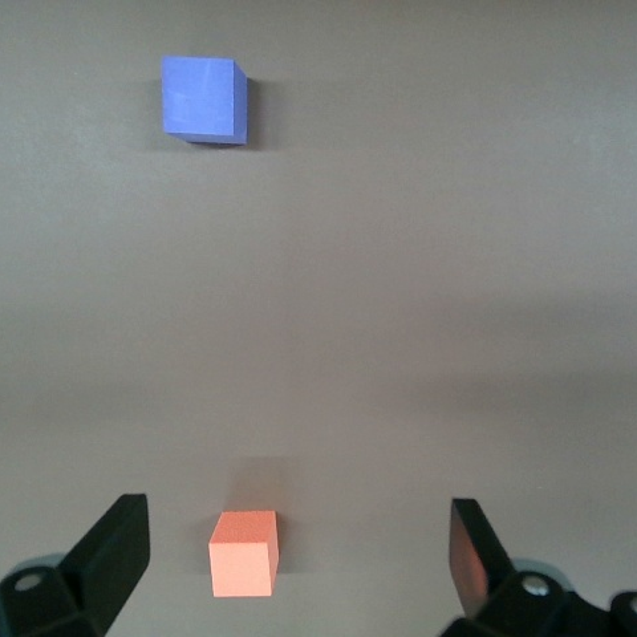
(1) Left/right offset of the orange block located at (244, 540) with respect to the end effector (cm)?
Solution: left by 8.1 centimeters
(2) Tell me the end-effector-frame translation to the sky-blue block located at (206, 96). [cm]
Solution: left by 9.4 centimeters / up by 21.3 centimeters / forward by 28.3 centimeters
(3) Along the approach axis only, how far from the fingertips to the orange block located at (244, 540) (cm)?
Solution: approx. 33.8 centimeters
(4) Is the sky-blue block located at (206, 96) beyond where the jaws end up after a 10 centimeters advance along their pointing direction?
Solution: yes
